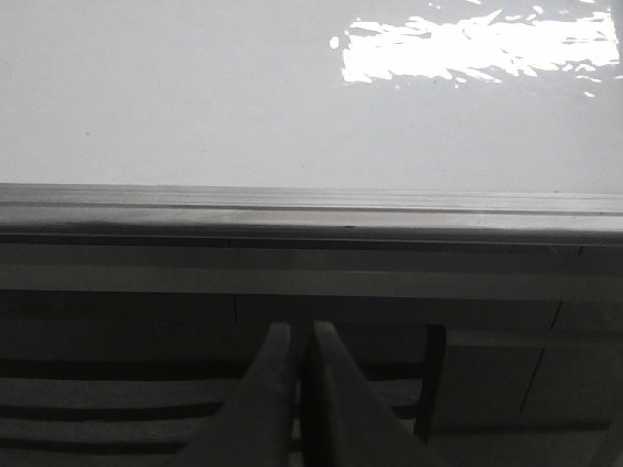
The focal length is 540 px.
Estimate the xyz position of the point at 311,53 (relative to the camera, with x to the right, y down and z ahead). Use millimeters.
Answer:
(0, -84, 250)

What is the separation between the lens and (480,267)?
25.7 cm

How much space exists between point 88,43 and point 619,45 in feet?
0.80

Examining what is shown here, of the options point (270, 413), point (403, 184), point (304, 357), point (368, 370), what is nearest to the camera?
point (270, 413)

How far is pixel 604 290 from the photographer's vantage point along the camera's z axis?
0.892 feet

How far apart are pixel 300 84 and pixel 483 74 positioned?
0.275ft

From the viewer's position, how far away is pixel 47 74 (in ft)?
0.81

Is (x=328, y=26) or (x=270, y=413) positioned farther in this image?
(x=328, y=26)

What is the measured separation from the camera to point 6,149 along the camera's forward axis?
0.24m

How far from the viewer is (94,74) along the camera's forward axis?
24.8 centimetres

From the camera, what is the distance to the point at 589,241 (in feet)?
0.78

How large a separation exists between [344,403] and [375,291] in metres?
0.20

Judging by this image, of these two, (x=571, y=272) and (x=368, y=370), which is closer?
(x=571, y=272)

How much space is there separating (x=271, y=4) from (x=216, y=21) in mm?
27

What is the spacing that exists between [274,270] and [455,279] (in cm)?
8.8

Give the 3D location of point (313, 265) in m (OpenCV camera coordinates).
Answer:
(0.001, 0.015, 0.257)

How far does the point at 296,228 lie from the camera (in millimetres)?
235

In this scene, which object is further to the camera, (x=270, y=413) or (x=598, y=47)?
(x=598, y=47)

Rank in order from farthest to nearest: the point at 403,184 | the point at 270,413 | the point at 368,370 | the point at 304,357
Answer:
the point at 368,370 → the point at 403,184 → the point at 304,357 → the point at 270,413

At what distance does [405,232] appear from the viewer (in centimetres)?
23.4

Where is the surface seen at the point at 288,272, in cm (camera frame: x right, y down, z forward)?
(-1.1, 1.9, 26.2)

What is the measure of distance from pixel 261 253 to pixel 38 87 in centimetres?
12.9

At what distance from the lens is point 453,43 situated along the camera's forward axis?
0.822 ft
